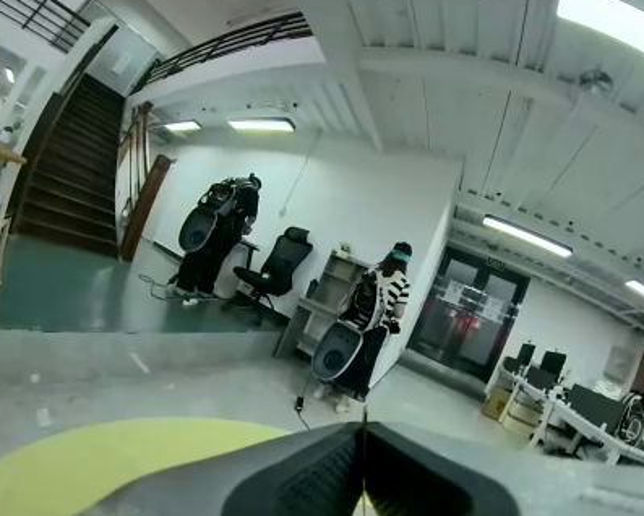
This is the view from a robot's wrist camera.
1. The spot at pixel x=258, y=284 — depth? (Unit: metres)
2.69
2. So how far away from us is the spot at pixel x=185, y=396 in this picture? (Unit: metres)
1.39
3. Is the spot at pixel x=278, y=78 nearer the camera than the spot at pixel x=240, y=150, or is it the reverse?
spot at pixel x=278, y=78
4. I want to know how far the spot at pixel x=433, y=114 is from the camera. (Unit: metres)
2.24
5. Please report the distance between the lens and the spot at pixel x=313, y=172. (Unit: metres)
3.43
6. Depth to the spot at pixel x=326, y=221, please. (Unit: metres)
3.12
